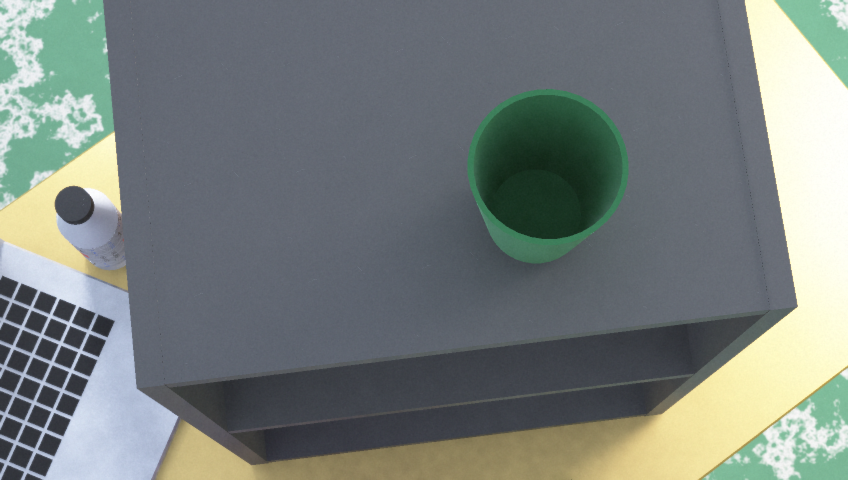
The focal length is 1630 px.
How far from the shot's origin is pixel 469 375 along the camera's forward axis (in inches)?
46.08

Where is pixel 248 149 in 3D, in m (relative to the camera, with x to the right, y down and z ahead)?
(-0.099, -0.051, 0.924)

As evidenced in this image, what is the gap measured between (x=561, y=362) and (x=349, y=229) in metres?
0.308

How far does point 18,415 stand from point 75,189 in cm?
23.6

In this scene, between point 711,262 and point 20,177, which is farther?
point 20,177

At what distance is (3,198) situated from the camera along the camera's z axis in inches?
96.87

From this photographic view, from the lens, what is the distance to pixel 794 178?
4.908 feet

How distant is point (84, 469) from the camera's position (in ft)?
4.705

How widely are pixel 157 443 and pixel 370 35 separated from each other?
617 mm

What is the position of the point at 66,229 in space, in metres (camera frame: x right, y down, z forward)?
(-0.298, -0.009, 1.362)

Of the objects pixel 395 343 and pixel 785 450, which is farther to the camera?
pixel 785 450

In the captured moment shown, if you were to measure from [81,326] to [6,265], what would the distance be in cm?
9.0

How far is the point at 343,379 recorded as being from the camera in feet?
3.841

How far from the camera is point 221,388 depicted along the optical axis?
115.8 cm

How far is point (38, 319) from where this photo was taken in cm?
146.1

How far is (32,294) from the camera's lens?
1466 mm
